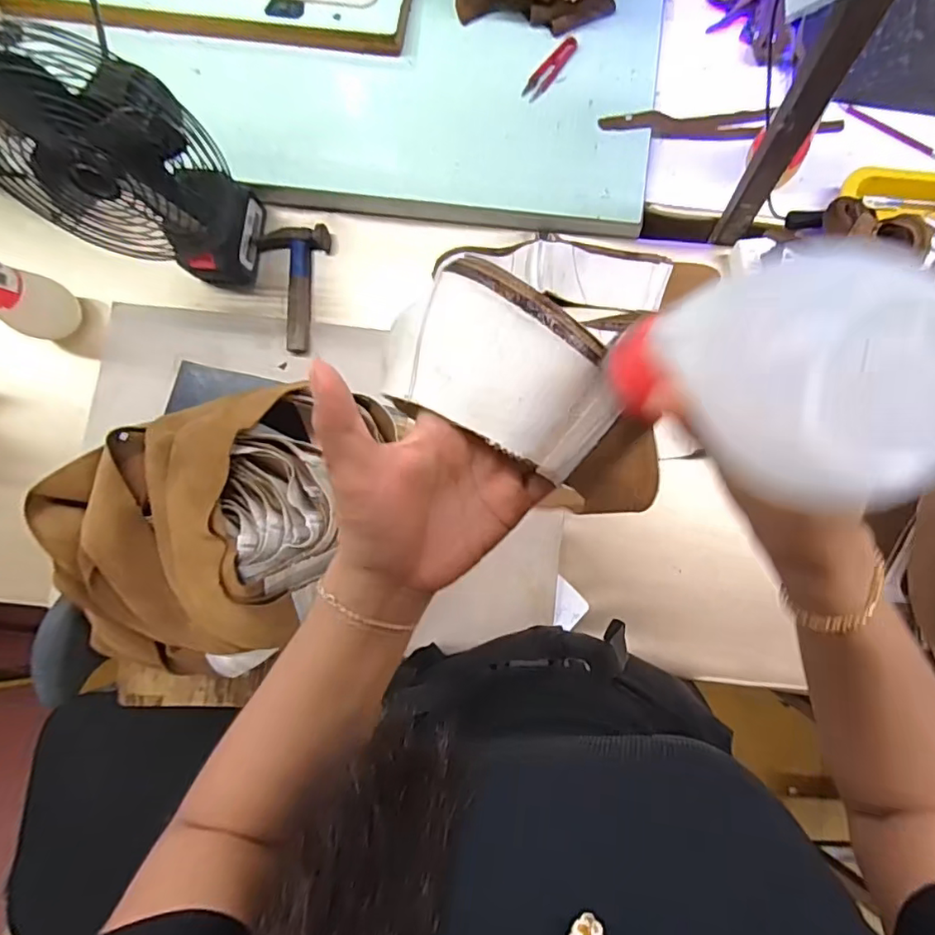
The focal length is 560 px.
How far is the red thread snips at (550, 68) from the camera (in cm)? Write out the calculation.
Edge pixels: (575, 37), (524, 97)
Actual span across the view ~ 10.1 cm
Span in pixels = sqrt((575 - 524)**2 + (97 - 37)**2) = 79 px
Depth = focal length * actual span / span in pixels = 560 * 10.1 / 79 = 71.6 cm
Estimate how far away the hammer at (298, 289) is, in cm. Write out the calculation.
Edge pixels: (272, 230), (308, 353)
Actual span across the view ~ 15.9 cm
Span in pixels = sqrt((308 - 272)**2 + (353 - 230)**2) = 128 px
Depth = focal length * actual span / span in pixels = 560 * 15.9 / 128 = 69.6 cm
